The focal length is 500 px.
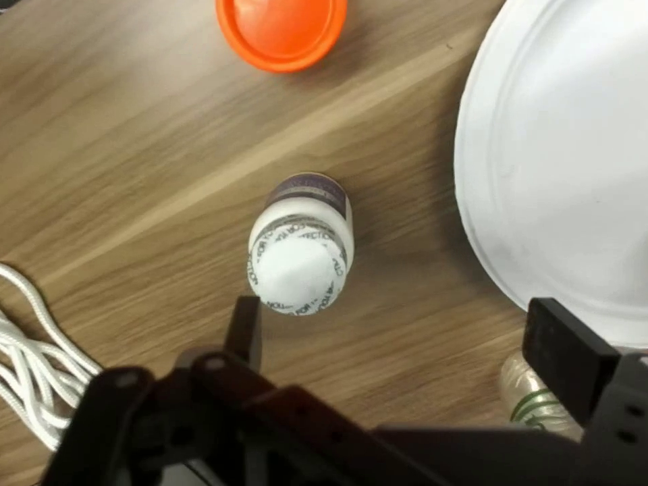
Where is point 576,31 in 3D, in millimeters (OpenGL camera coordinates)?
(117, 98, -236)

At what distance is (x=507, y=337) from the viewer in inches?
11.61

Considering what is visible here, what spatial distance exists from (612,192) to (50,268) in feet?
1.044

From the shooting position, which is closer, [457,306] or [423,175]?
[423,175]

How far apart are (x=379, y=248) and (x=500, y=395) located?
11.0cm

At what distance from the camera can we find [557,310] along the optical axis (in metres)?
0.146

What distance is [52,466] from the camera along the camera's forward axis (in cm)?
8.2

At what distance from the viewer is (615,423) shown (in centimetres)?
9.0

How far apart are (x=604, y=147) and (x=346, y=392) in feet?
0.653

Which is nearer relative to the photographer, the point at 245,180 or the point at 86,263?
the point at 245,180

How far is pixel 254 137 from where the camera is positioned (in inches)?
10.28

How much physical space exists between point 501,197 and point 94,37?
0.727ft

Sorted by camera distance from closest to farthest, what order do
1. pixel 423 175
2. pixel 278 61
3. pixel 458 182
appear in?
1. pixel 278 61
2. pixel 458 182
3. pixel 423 175

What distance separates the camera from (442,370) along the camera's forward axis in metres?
0.305

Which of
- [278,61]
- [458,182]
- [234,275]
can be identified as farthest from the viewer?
[234,275]

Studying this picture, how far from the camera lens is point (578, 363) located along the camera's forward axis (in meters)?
0.132

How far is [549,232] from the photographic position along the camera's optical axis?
0.883ft

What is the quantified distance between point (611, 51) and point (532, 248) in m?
0.100

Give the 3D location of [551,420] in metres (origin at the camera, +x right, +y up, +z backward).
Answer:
(0.104, -0.082, -0.232)

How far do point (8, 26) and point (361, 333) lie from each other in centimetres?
25.3

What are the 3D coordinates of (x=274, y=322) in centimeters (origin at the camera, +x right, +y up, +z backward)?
(-3.0, -4.8, -29.8)

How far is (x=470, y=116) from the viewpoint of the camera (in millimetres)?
230

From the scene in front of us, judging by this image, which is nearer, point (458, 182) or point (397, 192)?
point (458, 182)
